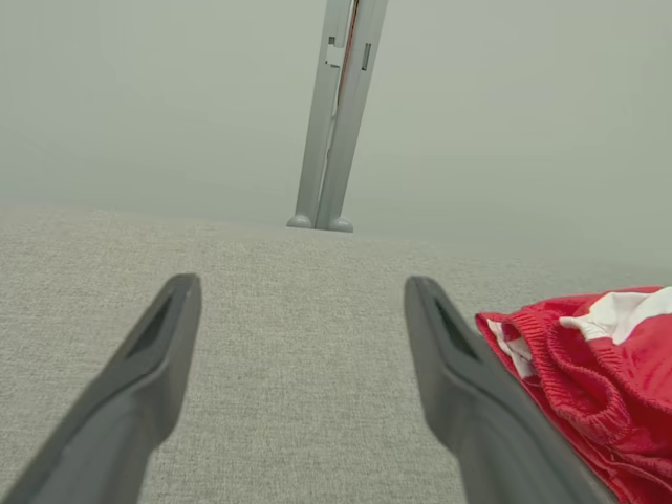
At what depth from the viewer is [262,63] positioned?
0.681m

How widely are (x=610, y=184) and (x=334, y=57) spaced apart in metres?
0.508

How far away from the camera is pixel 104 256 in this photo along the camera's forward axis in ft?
1.155

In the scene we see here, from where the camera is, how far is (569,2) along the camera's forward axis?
0.723 metres

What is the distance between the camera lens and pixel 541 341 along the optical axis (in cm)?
29.2

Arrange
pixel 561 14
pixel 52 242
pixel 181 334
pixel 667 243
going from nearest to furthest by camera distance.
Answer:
1. pixel 181 334
2. pixel 52 242
3. pixel 561 14
4. pixel 667 243

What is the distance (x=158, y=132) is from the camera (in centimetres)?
69.5

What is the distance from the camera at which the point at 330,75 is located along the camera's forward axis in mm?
706

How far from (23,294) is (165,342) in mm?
270

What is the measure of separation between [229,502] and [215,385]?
0.217ft

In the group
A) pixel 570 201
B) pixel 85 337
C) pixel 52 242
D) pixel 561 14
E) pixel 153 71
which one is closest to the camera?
pixel 85 337

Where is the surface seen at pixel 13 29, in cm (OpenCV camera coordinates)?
(-40.1, -27.8, 59.9)

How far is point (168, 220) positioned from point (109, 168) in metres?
0.336

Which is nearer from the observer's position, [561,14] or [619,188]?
[561,14]

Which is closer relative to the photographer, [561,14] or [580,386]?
[580,386]

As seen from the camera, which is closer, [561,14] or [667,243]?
[561,14]

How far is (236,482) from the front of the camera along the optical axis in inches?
8.45

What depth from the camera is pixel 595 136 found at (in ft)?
2.723

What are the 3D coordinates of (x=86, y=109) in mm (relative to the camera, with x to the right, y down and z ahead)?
(-335, -193, 661)

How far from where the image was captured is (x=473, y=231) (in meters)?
0.869

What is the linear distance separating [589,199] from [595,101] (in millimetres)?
165

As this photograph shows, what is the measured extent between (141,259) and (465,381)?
318 mm

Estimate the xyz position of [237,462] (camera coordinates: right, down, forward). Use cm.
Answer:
(-4.4, 9.4, 22.3)
